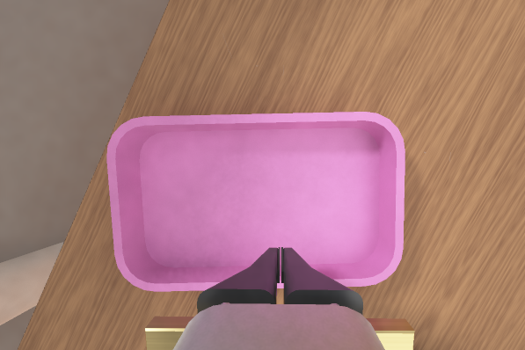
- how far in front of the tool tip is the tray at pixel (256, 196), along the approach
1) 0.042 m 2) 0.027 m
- 1
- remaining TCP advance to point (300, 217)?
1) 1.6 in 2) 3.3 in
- 1
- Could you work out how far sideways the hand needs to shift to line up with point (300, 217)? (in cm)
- 1.6 cm to the right
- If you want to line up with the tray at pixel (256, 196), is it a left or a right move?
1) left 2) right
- 1
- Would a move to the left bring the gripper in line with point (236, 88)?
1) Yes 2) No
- 1
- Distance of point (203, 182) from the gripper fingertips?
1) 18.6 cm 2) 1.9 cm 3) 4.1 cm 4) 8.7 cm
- 4
